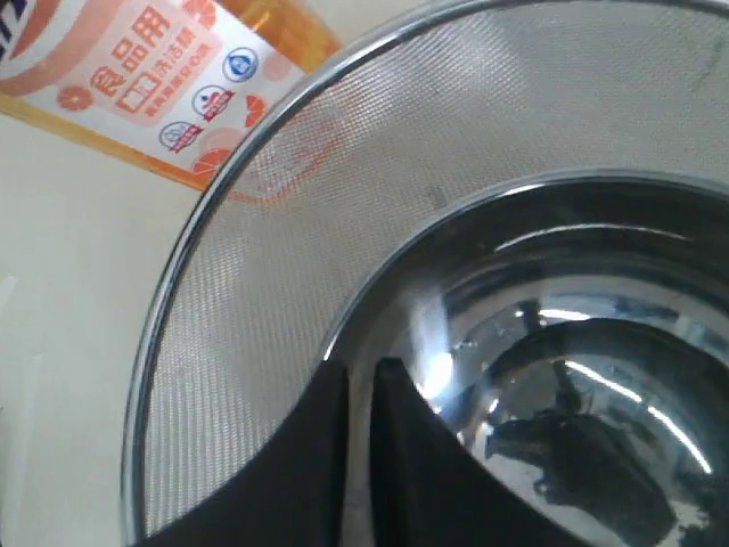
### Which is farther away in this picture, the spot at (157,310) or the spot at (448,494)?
The spot at (157,310)

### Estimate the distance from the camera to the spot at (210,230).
Approximately 185 millimeters

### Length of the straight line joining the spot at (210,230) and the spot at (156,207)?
Approximately 160 millimeters

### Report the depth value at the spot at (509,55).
Approximately 148 millimeters

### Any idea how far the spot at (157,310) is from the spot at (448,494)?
Approximately 138 millimeters

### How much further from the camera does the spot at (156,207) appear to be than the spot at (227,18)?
Approximately 140 millimeters

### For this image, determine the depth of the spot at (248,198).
Approximately 184 millimeters

